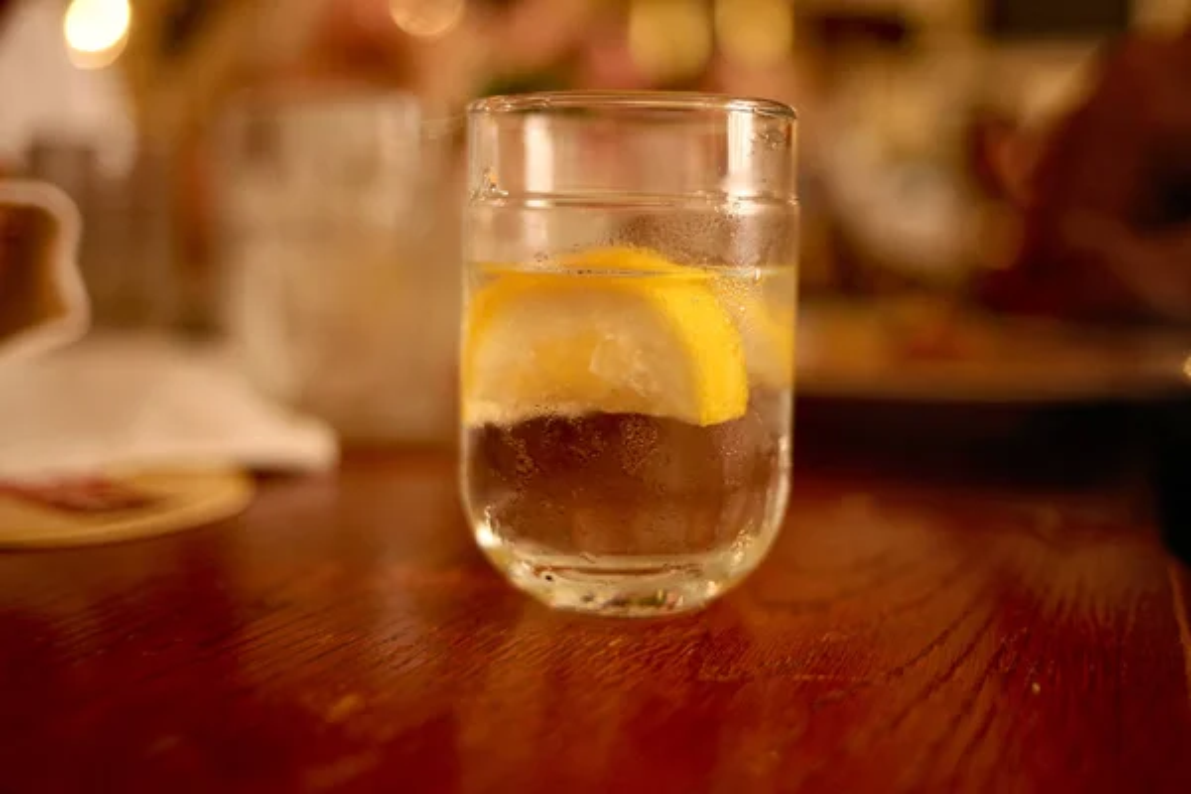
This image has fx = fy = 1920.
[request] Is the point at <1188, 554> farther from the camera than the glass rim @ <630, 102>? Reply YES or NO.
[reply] YES
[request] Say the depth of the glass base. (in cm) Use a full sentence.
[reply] Measured from the camera, the glass base is 39.7 centimetres away.
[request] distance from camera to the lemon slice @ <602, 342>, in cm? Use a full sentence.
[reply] The camera's distance to the lemon slice @ <602, 342> comes out to 39.4 centimetres.
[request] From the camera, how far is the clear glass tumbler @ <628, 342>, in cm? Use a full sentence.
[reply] The distance between the lens and the clear glass tumbler @ <628, 342> is 39.3 centimetres.
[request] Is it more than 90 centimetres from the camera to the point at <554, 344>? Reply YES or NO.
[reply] NO
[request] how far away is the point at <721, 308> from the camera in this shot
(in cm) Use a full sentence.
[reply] Seen from the camera, the point at <721, 308> lies at a depth of 39.9 centimetres.
